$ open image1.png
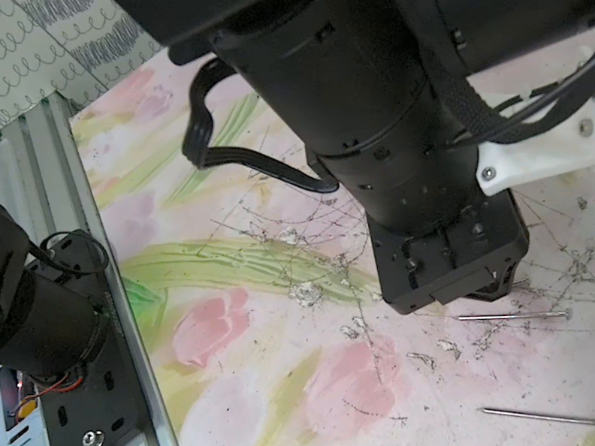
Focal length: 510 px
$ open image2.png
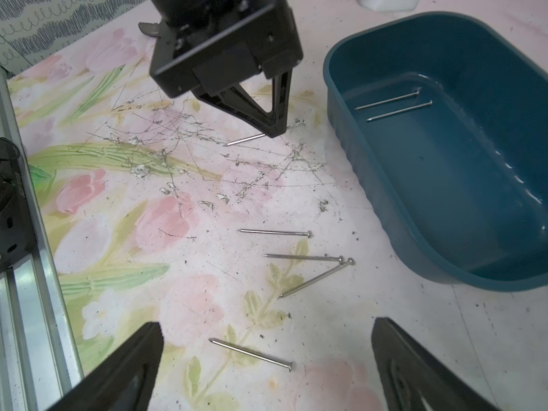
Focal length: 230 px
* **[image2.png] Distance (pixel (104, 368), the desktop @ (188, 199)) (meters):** 0.21
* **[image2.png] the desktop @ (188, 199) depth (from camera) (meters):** 0.26
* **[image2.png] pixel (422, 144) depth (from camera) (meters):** 0.26
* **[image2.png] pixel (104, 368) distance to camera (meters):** 0.07
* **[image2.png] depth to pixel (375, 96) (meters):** 0.29
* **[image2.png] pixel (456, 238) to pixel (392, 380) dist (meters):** 0.19
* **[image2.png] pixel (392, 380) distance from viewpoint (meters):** 0.09
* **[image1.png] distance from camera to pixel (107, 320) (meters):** 0.44
